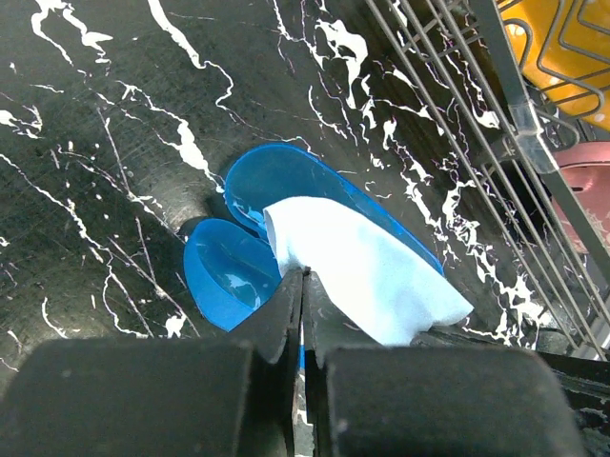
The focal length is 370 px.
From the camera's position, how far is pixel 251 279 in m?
0.23

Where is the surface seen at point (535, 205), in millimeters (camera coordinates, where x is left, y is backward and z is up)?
(-201, -323, 24)

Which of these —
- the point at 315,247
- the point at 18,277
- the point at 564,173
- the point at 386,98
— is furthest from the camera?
the point at 564,173

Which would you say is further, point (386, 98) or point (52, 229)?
point (386, 98)

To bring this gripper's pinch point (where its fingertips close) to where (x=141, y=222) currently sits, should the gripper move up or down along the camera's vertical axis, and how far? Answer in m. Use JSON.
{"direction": "up", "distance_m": 0.025}

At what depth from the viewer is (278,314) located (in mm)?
98

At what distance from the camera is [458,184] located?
0.955ft

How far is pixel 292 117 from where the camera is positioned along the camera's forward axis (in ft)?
0.76

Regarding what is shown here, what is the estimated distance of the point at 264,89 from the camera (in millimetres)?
224

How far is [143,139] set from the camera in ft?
0.65

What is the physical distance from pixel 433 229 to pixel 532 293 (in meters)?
0.13

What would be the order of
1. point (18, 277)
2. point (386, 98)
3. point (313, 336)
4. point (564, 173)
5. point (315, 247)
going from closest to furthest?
point (313, 336) < point (315, 247) < point (18, 277) < point (386, 98) < point (564, 173)

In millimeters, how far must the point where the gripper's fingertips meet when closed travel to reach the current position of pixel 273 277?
85

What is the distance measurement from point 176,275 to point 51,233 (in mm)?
64

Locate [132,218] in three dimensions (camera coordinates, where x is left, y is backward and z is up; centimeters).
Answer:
(9.3, -19.7, 0.7)

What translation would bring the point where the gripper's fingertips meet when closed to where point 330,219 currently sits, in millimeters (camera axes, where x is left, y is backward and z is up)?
(-12, -14, 25)

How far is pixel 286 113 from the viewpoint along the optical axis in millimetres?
230

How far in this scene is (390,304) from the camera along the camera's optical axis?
0.18 m

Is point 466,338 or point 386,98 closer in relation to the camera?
point 466,338

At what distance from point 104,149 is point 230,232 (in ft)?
0.25

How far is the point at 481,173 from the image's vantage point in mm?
300

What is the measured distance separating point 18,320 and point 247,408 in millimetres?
197

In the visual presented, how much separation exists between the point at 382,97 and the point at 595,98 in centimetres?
15.3

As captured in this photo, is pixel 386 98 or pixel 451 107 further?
pixel 451 107

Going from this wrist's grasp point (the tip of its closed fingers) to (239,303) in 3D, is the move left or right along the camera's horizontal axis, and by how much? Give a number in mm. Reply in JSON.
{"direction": "left", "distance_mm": 30}

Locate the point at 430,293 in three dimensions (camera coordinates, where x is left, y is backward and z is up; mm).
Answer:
(-60, -178, -30)
